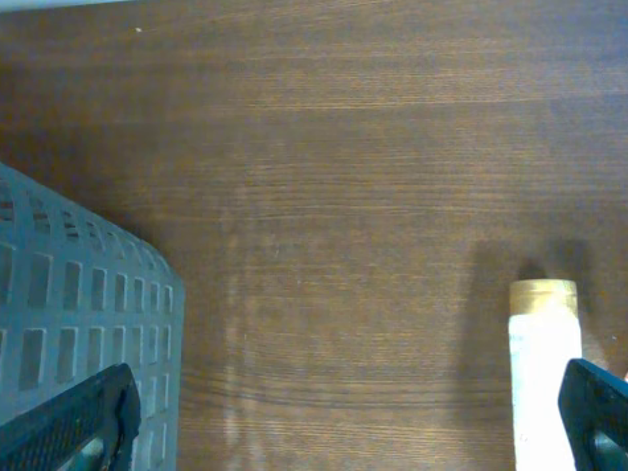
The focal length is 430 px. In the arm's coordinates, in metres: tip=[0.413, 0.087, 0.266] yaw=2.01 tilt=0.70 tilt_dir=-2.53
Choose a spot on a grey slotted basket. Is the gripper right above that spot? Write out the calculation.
Grey slotted basket: at (57, 294)
Going straight down, the gripper lands at: (396, 349)
Offset right in the picture ≈ -0.167 m
Offset up in the picture ≈ 0.030 m
Picture right, in the arm's axes = (cos(yaw), sin(yaw)) = (cos(2.01), sin(2.01)) = (-0.425, 0.905)
Picture up, in the arm's axes = (-sin(yaw), cos(yaw)) = (-0.905, -0.425)
Move = offset right · picture right + offset up · picture up = -0.167 · (-0.425, 0.905) + 0.030 · (-0.905, -0.425) = (0.044, -0.164) m
Target = tip + move = (0.413, 0.087) + (0.044, -0.164) = (0.457, -0.077) m
Length of the move = √(0.044² + (-0.164)²) = 0.170 m
Lined up (within 0.02 m)? 0.170 ≥ 0.02, so no
